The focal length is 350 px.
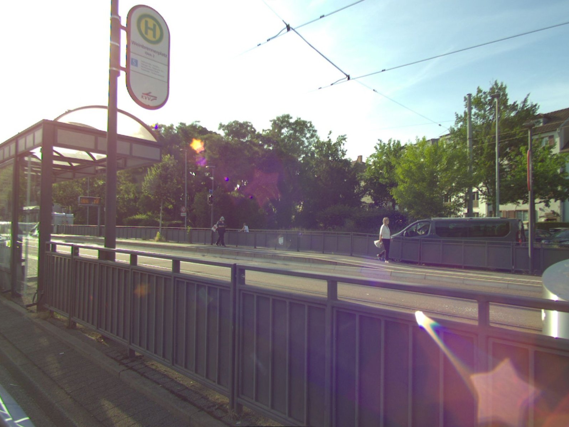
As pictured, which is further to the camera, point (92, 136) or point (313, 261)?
point (313, 261)

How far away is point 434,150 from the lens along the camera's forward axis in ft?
81.5

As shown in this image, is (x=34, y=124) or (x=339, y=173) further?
(x=339, y=173)

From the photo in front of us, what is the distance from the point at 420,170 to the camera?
80.4ft

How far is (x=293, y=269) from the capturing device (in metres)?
12.5

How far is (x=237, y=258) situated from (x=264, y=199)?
17.3m

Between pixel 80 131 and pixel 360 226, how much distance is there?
22.6m

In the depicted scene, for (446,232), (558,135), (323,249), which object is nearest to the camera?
(446,232)

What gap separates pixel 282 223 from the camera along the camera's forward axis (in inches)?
1397

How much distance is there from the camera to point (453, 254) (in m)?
12.5

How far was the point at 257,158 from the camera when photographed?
3225 centimetres

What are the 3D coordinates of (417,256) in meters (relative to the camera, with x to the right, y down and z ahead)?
(4.92, 1.53, 13.31)

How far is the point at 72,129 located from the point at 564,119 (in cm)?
5337

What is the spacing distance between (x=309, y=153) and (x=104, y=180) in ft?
94.5

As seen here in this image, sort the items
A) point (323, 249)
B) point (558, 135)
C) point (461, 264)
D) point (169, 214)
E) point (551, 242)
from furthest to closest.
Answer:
point (169, 214) > point (558, 135) > point (323, 249) > point (461, 264) > point (551, 242)

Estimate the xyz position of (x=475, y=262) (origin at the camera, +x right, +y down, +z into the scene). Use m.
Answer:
(6.38, 1.60, 12.06)

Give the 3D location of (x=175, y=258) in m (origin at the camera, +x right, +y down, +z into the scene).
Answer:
(-4.87, 1.96, 15.65)

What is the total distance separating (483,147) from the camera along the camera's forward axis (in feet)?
116

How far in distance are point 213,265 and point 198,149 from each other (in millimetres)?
20317

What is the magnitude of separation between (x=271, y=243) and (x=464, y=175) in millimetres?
16267

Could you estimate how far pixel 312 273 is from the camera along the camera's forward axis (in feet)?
37.7

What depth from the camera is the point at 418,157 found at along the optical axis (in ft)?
87.5

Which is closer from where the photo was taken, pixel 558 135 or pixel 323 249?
pixel 323 249
